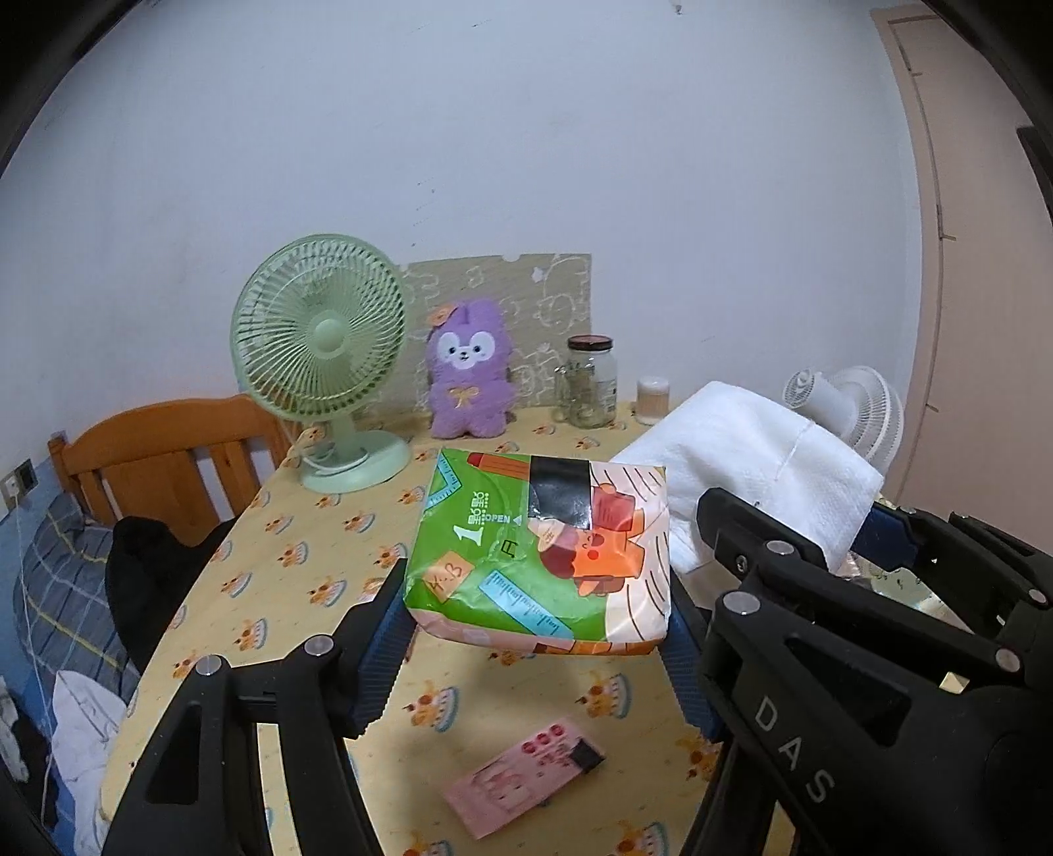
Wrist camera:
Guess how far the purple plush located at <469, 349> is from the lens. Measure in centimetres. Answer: The camera is 60.5 cm from the purple plush located at <469, 349>.
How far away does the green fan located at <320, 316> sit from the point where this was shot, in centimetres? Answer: About 37.1 cm.
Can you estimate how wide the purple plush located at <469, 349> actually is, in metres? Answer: My estimate is 0.123 m.
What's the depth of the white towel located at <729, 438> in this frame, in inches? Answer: Roughly 5.1 in.
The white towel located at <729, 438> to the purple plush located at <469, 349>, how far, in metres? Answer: Somewhere around 0.528 m.
